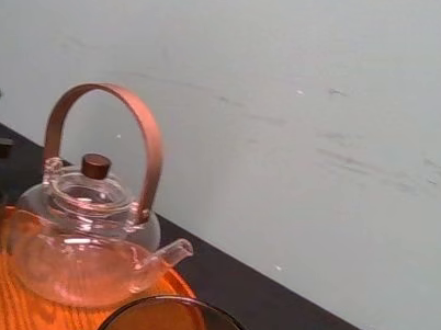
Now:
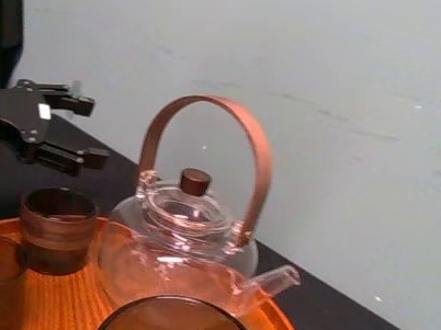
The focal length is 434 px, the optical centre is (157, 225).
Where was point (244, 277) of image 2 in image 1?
[149, 253]
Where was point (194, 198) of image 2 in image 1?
[97, 182]
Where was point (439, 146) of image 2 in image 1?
[319, 127]
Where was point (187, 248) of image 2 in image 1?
[92, 229]
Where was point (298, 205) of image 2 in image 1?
[207, 187]
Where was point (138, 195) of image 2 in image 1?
[45, 182]
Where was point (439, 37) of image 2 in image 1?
[313, 29]
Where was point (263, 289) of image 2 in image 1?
[167, 262]
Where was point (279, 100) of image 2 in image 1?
[183, 88]
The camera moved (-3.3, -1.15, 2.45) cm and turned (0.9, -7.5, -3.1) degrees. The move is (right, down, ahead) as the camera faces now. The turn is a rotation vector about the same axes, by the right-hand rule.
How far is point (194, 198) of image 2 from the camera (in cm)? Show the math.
Match in image 1: (97, 182)
Lens distortion: small
Corrected for the turn = (97, 182) rotated by (-0.9, 7.5, 3.1) degrees = (156, 188)
Parallax in x = 156 − 194 = -38 px
Pixels from centre = 156 − 157 = -1 px
Depth = (focal length × move right − pixels from centre × move ahead) ÷ parallax = (434 × (-3.3) − (-1) × 2.45) ÷ (-38) = (-1432.2 − (-2.45)) ÷ (-38) = -1429.75 ÷ (-38) = 37.6 cm
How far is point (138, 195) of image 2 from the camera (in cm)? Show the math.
Match in image 1: (45, 182)
Lens distortion: small
Corrected for the turn = (45, 182) rotated by (-0.9, 7.5, 3.1) degrees = (106, 186)
Parallax in x = 106 − 138 = -32 px
Pixels from centre = 106 − 157 = -51 px
Depth = (focal length × move right − pixels from centre × move ahead) ÷ parallax = (434 × (-3.3) − (-51) × 2.45) ÷ (-32) = (-1432.2 − (-124.95)) ÷ (-32) = -1307.25 ÷ (-32) = 40.9 cm
